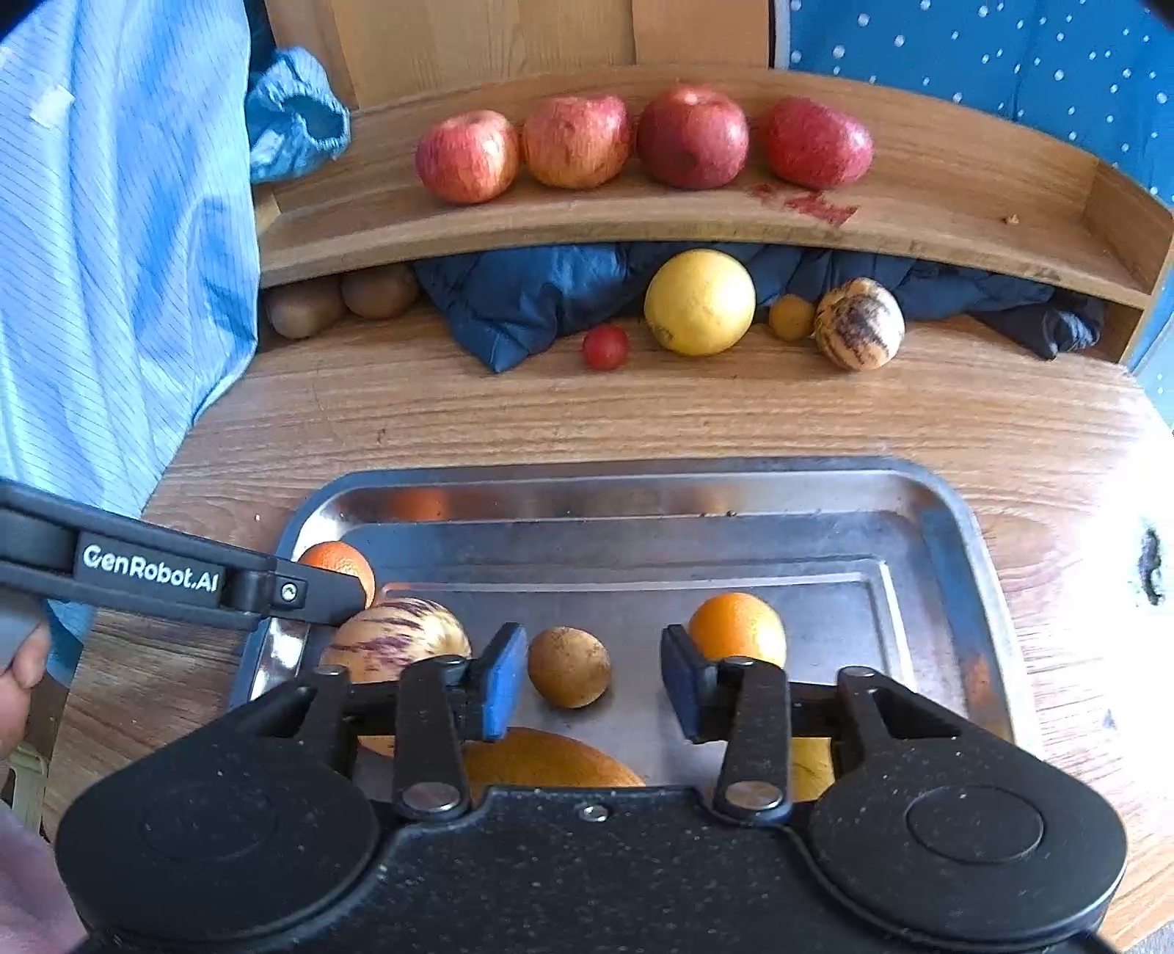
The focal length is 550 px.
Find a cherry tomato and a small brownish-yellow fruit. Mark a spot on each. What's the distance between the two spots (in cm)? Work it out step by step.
Cherry tomato: at (606, 347), depth ≈ 27.2 cm
Small brownish-yellow fruit: at (569, 666), depth ≈ 16.8 cm
Difference across the image ≈ 13.2 cm
Depth difference = 27.2 − 16.8 = 10.4 cm
Straight-line distance = √(difference across the image² + depth difference²) = √(13.2² + 10.4²) = 16.8 cm
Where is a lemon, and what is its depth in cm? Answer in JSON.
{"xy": [699, 303], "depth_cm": 24.8}
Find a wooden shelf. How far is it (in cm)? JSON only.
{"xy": [661, 221], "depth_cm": 25.6}
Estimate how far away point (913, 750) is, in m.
0.060
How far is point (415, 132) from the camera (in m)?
0.298
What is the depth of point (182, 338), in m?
0.262
